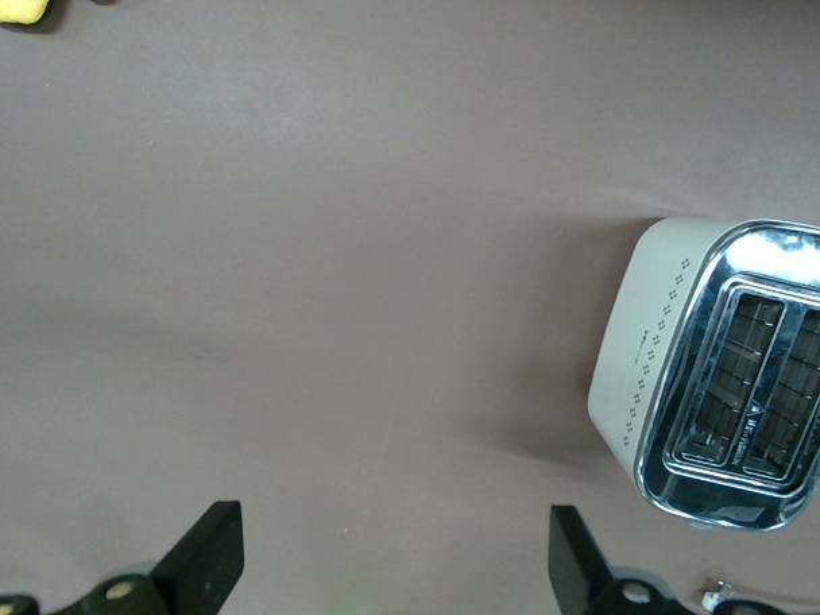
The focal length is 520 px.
Prompt: Would the hand remain short of the toaster located at 723,397 following a 37 cm forward move along its axis? Reply YES or NO.
Response: NO.

Prompt: sideways offset the toaster located at 723,397 vs gripper
Round it.
Response: Right: 25 cm.

